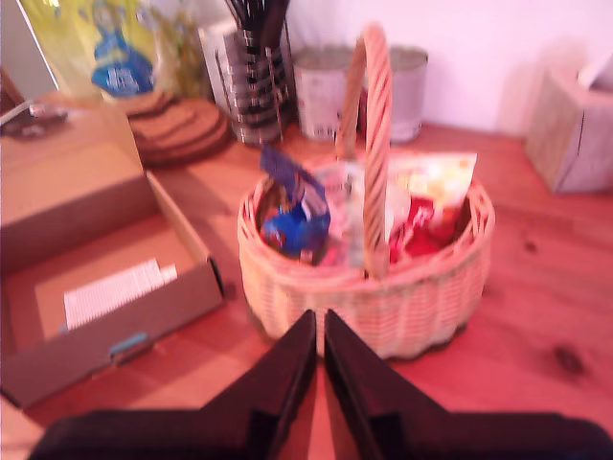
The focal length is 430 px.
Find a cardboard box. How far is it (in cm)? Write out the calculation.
Pixel: (569, 143)
Opposite edges: (569, 72), (569, 191)
Size in pixels = 191 − 72 = 119 px
Real size ≈ 14.6 cm
Distance = focal length × real size ÷ size in pixels = 430 × 14.6 ÷ 119 = 52.8 cm
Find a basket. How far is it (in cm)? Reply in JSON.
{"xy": [405, 307], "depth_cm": 32.2}
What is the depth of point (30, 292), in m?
0.478
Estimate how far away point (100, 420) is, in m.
0.056
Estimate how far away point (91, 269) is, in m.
0.499
